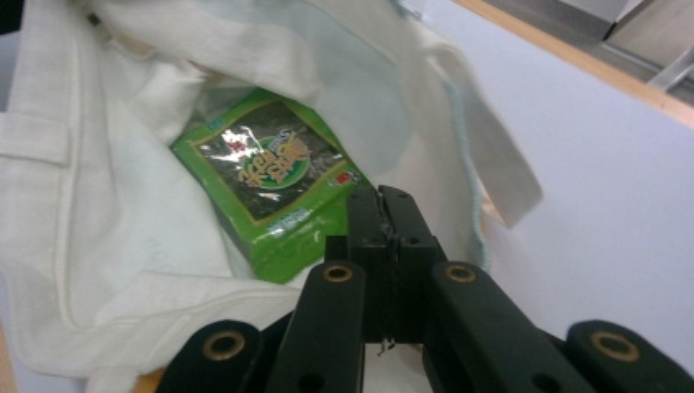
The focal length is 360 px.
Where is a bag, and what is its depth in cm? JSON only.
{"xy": [118, 254], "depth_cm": 21.0}
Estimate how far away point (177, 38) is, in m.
0.252
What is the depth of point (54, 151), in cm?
20.0
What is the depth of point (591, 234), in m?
0.247
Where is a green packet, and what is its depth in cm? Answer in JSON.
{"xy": [265, 159], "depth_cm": 26.7}
